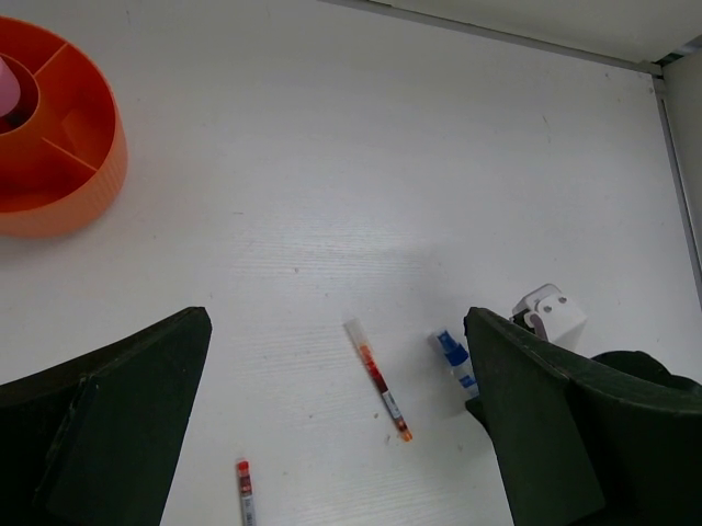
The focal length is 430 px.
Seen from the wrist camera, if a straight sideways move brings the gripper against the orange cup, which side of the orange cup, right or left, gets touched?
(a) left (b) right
(b) right
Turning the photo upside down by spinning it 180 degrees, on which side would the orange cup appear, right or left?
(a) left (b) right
(b) right
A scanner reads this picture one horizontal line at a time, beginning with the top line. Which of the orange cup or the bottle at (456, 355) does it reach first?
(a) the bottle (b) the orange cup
(b) the orange cup
